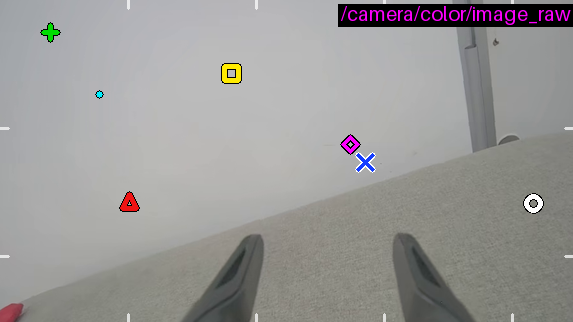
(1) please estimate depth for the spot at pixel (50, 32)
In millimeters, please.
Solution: 539 mm.
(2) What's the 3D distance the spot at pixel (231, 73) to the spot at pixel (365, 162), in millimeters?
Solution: 273 mm.
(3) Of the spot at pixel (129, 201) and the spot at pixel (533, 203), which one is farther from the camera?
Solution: The spot at pixel (129, 201).
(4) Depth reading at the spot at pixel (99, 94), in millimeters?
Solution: 572 mm.
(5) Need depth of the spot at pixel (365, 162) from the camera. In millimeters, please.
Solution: 571 mm.
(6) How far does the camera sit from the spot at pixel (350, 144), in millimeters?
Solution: 561 mm.
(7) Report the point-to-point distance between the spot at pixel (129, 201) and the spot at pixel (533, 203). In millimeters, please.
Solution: 656 mm.
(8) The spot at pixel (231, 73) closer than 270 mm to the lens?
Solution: No.
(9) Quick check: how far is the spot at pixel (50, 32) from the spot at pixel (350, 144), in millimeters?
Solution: 511 mm.
